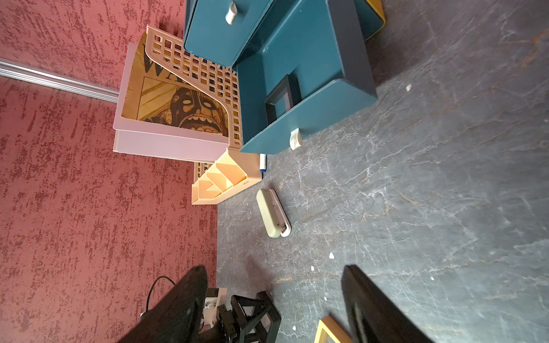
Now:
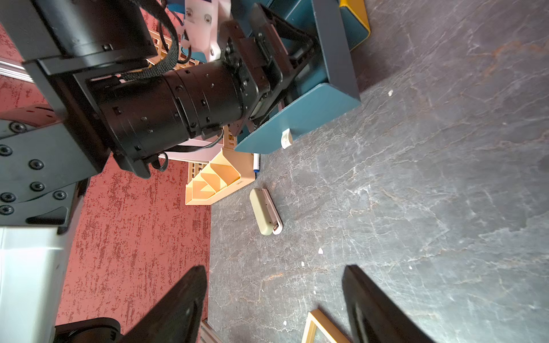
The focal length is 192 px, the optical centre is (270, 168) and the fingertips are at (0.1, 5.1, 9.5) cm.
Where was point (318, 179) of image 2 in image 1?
[328, 181]
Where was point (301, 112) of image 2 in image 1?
[311, 110]
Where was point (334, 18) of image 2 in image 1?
[348, 7]
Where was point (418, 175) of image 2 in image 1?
[441, 178]
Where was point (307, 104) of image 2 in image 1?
[318, 102]
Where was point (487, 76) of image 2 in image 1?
[525, 67]
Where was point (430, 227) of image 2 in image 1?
[455, 236]
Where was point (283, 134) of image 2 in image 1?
[291, 134]
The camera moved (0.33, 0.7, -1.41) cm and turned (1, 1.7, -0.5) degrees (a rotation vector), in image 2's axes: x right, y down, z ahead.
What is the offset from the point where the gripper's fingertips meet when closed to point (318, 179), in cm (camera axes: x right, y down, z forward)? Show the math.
Match in image 1: (328, 181)
Lens distortion: small
Corrected for the turn = (328, 181) rotated by (-1, -1.7, 0.5) degrees = (322, 185)
Parallax in y = 185 - 179 = 6 px, too small to triangulate
Estimated depth ~ 33.7 cm
Right of the camera = (x - centre x) * depth / focal length = (318 - 270) * 33.7 / 192 = 8.4 cm
Down from the camera = (y - centre y) * depth / focal length = (179 - 168) * 33.7 / 192 = 1.9 cm
Offset = (right, down, depth) - fingertips = (8.4, 1.9, 33.7) - (0.1, 5.1, 9.5) = (8.3, -3.2, 24.2) cm
Would closing now pinch that exact spot? no
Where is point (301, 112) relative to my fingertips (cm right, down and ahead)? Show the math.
Match in image 1: (311, 110)
Lens distortion: small
Corrected for the turn = (311, 110) rotated by (-1, -1.7, 0.5) degrees = (305, 114)
Parallax in x = 305 - 301 = 4 px, too small to triangulate
Estimated depth ~ 21.8 cm
Right of the camera ~ 3.4 cm
Down from the camera ~ -6.0 cm
Offset = (right, down, depth) - fingertips = (3.4, -6.0, 21.8) - (0.1, 5.1, 9.5) = (3.3, -11.1, 12.3) cm
Would closing now pinch that exact spot? no
